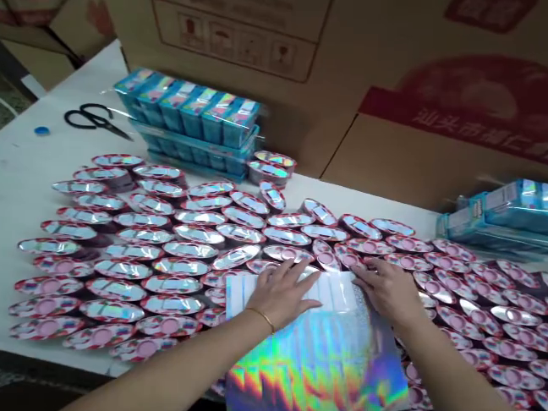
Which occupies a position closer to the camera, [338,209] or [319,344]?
[319,344]

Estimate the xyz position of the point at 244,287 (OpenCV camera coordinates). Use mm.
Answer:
(-47, 174, 414)

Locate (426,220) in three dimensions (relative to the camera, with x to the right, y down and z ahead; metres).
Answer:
(0.356, 0.048, 0.610)

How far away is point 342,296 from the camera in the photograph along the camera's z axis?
41.8 centimetres

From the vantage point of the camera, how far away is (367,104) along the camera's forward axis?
43.0 centimetres

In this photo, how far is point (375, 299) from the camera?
0.381 meters

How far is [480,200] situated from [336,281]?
1.109 ft

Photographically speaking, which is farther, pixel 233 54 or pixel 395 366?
pixel 233 54

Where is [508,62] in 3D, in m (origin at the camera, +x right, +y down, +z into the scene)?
(0.274, -0.219, 0.327)

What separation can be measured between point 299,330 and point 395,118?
0.465m

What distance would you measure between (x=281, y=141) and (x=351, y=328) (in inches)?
18.33

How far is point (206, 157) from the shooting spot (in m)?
0.549

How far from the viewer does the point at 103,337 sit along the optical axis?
362 mm

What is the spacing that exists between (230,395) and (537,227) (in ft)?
1.948

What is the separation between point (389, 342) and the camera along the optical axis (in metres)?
0.384

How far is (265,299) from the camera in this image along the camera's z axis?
36.6 cm

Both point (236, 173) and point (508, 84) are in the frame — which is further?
point (236, 173)

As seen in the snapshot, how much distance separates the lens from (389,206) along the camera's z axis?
2.050ft

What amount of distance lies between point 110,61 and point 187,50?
50.1 centimetres

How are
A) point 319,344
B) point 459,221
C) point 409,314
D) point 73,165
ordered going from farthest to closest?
point 73,165, point 459,221, point 319,344, point 409,314

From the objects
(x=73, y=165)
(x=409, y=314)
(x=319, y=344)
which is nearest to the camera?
(x=409, y=314)

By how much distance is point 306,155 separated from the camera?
57.1 cm

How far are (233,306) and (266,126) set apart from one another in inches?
16.88
